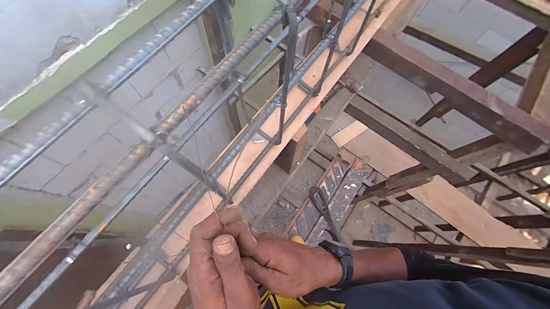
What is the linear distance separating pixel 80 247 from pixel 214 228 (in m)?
0.183

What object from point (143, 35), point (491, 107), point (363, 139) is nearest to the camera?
point (491, 107)

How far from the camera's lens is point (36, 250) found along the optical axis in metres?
0.146

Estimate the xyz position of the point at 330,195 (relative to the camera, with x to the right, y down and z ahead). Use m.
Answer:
(0.342, 0.253, 1.518)

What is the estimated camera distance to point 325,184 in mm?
1548

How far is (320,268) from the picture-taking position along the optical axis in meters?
0.311

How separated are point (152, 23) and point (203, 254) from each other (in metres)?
1.461

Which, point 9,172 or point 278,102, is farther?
point 278,102

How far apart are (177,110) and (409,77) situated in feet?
2.276

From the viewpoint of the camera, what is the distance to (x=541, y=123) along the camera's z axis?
0.575 meters

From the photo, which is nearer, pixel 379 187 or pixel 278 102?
pixel 278 102

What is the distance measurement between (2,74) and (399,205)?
202.8cm

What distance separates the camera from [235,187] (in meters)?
0.483

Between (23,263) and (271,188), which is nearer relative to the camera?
(23,263)

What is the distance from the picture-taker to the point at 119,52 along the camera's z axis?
1282mm

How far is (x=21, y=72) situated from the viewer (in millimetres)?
961

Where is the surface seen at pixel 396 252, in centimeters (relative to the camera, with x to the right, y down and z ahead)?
(19.3, 15.6, 39.1)

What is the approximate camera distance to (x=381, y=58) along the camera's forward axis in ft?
2.296

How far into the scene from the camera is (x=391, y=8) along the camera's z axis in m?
0.679

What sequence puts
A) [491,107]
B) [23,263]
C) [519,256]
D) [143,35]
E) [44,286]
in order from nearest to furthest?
[23,263] < [44,286] < [491,107] < [519,256] < [143,35]

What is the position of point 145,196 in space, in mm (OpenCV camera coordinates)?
(-297, 97, 566)

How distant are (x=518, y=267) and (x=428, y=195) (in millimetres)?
536

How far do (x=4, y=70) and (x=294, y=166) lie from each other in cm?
114.1
